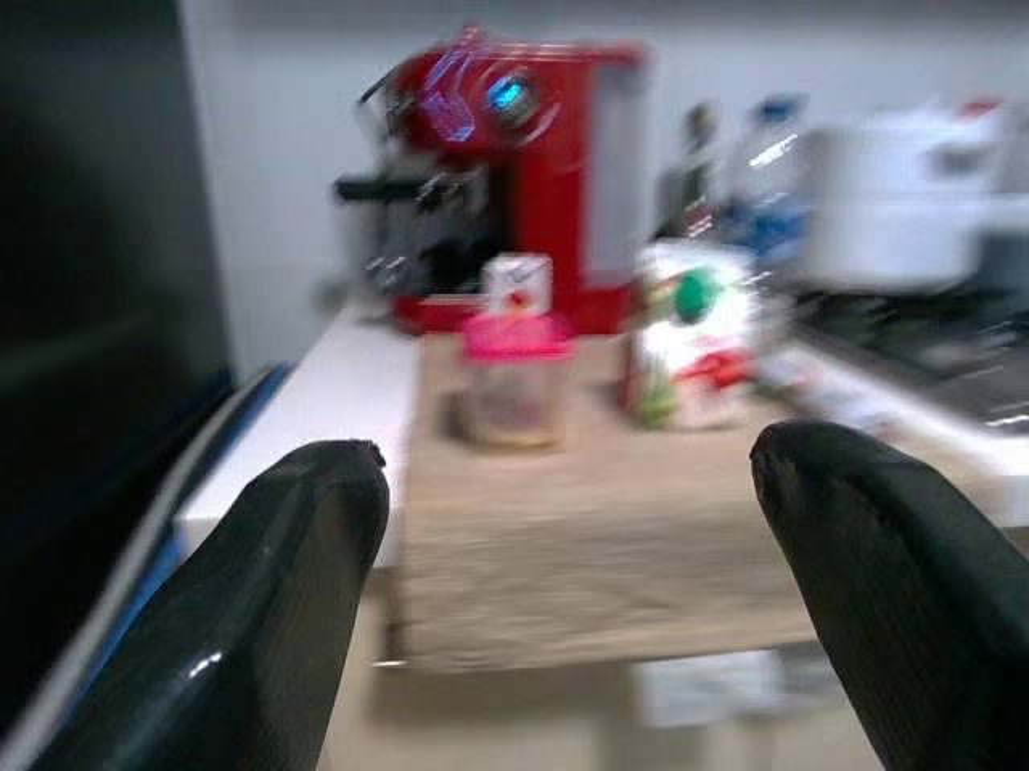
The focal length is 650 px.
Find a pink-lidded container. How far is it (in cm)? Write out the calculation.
Position in the image: (516, 354)
Edges: (471, 381), (566, 381)
Size in the image = 566 − 471 = 95 px
True size ≈ 5.4 cm
Distance = focal length × true size ÷ size in the image = 650 × 5.4 ÷ 95 = 36.9 cm
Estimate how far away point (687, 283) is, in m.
0.41
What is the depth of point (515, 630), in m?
0.34
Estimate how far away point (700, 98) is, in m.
0.84
